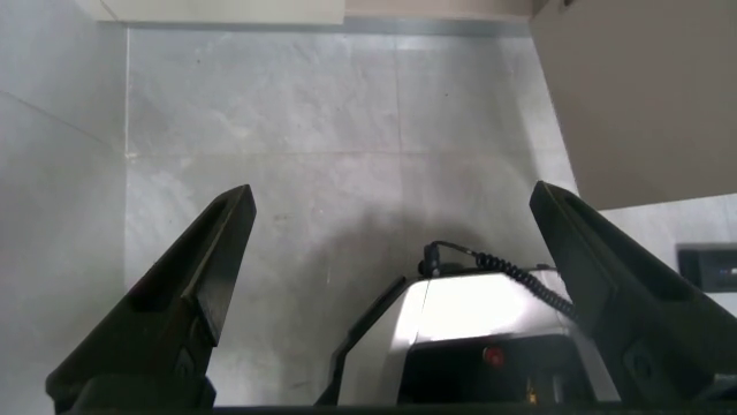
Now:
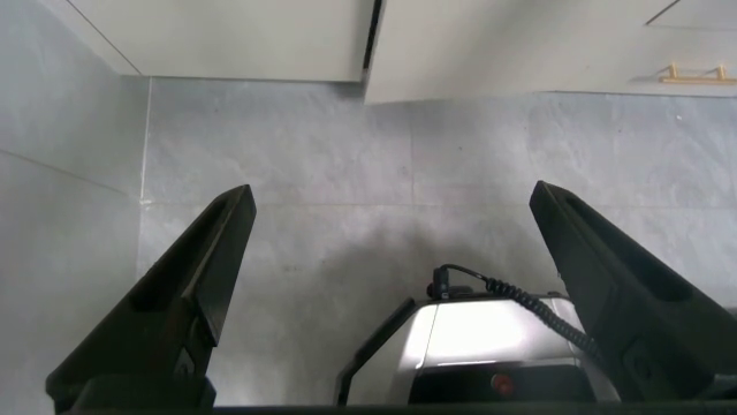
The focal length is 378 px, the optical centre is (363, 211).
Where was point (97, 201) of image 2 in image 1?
[80, 148]
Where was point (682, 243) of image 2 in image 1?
hidden
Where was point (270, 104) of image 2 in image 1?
[253, 54]
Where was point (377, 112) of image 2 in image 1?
[361, 59]
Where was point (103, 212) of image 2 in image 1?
[87, 160]
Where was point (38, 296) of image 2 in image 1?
[26, 236]
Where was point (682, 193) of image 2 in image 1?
hidden
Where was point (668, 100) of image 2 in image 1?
hidden
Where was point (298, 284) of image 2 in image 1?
[289, 232]
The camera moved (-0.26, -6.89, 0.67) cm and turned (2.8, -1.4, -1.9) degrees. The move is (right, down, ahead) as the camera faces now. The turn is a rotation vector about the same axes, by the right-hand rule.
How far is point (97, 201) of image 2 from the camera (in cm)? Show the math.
Match in image 1: (80, 148)
Lens distortion: small
Corrected for the turn = (80, 148) rotated by (-2.8, 1.4, 1.9) degrees = (98, 159)
Disparity in y = 159 − 201 = -42 px
Pixels from centre = 159 − 211 = -52 px
Depth = (focal length × move down − pixels from centre × move ahead) ÷ disparity = (378 × (-6.89) − (-52) × 0.67) ÷ (-42) = (-2604.42 − (-34.84)) ÷ (-42) = -2569.58 ÷ (-42) = 61.2 cm
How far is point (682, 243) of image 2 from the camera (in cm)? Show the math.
Match in image 1: hidden, so can't triangulate
Depth by eye ≈ 85.0 cm
